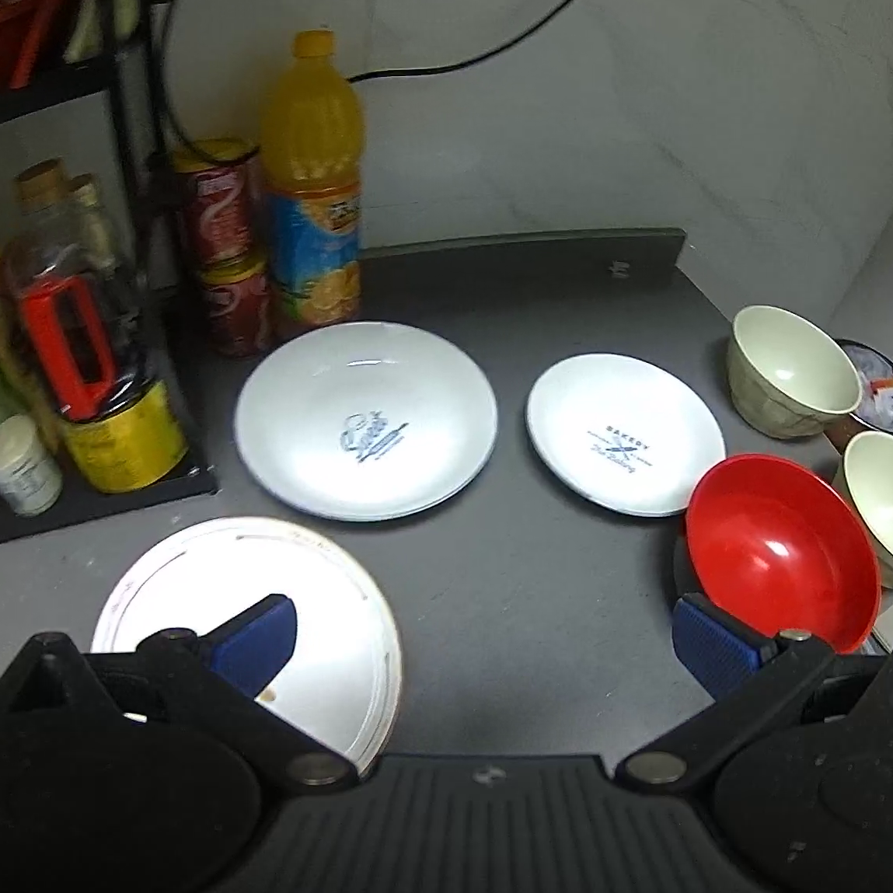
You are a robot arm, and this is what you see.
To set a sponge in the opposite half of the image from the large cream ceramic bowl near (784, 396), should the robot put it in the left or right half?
left
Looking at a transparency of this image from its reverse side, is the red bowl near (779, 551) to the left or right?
left
